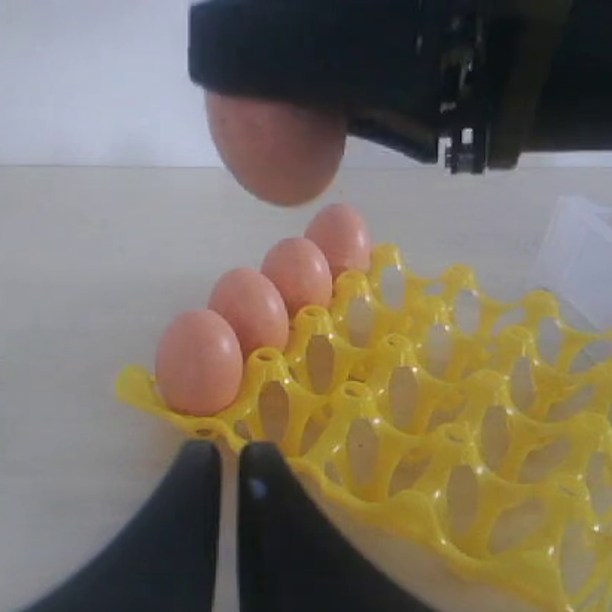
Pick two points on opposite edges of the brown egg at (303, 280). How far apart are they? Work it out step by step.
Actual size ≈ 3.3 cm
Edges: (280, 243), (320, 305)
Size in the image = √((320 − 280)² + (305 − 243)²) = 74 px
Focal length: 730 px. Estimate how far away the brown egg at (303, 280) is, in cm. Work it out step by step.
Distance from the camera = focal length × actual size ÷ size in the image = 730 × 3.3 ÷ 74 = 32.6 cm
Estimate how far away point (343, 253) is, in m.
0.361
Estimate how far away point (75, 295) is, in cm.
41.2
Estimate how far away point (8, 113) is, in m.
0.549
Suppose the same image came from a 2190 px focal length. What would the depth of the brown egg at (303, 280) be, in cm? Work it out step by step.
Distance from the camera = focal length × actual size ÷ size in the image = 2190 × 3.3 ÷ 74 = 97.7 cm
